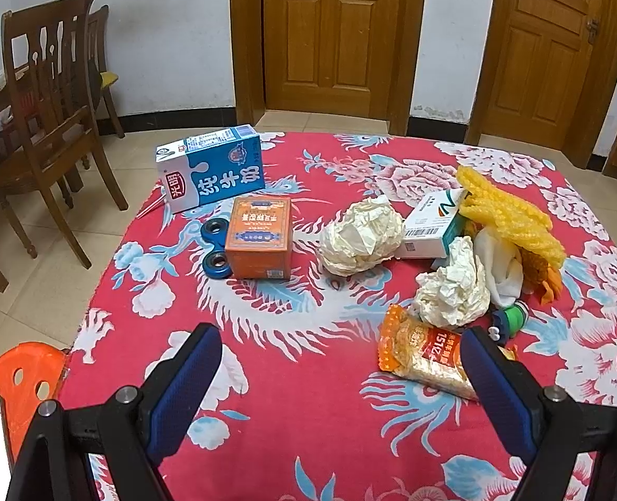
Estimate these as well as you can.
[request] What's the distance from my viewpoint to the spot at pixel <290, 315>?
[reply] 231 millimeters
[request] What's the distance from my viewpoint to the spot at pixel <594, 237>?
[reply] 277 millimeters
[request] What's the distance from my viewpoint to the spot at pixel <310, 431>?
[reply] 171 millimeters
